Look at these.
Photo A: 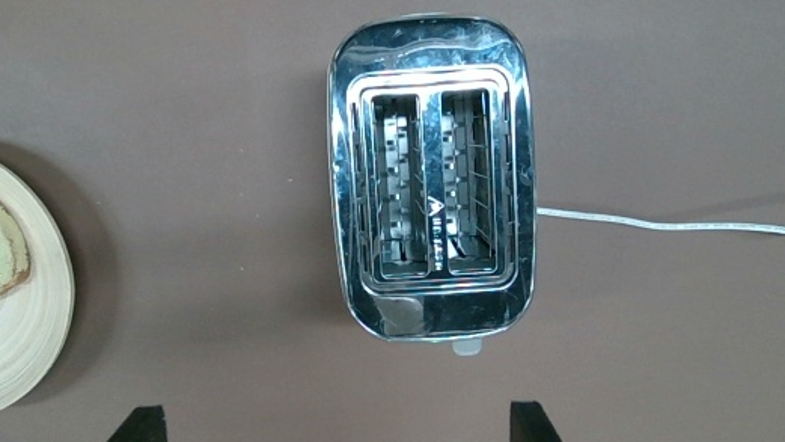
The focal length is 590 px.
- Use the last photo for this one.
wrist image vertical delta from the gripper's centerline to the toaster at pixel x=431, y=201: 28 mm up.
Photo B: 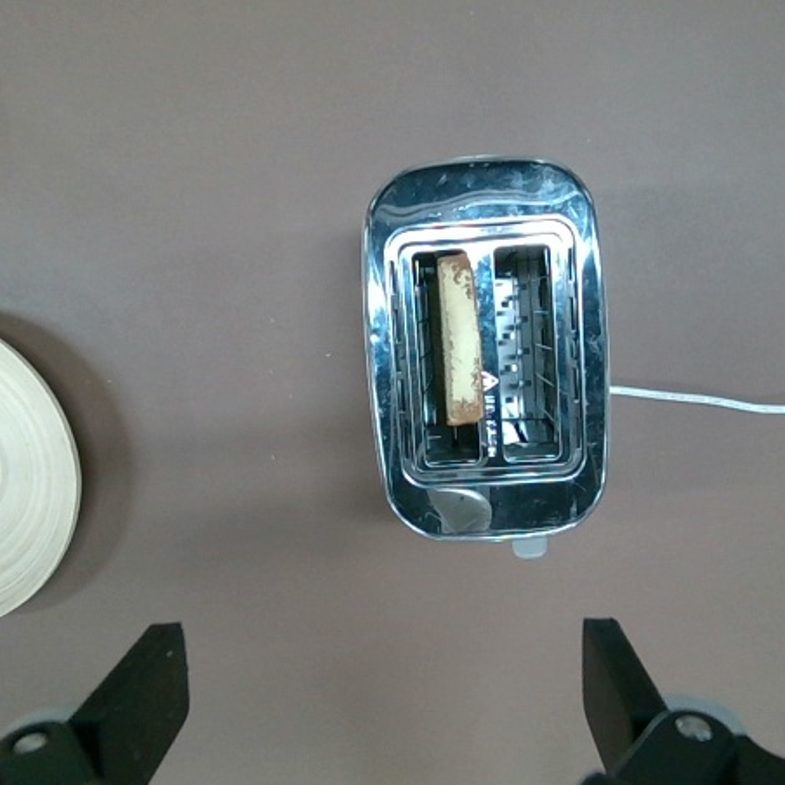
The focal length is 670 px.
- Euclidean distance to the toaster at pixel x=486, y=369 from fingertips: 285 mm.
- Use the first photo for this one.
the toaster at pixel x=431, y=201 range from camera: 439 mm.
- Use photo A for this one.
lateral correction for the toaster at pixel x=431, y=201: Right.
